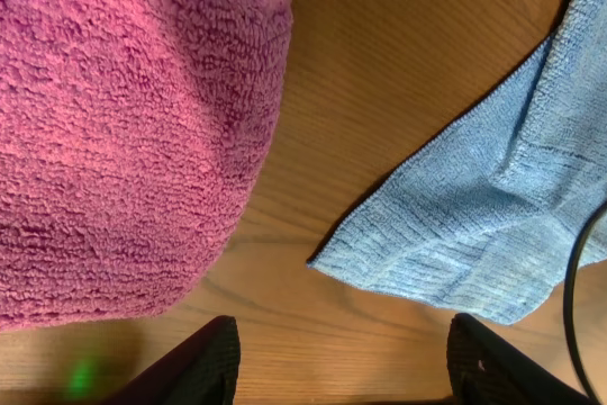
Which direction and how far sideways to align the fingertips with the blue cloth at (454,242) in centimetres?
=> right: 9.7
depth from camera for the blue cloth
Report lengths in centimetres.
=> 29.7
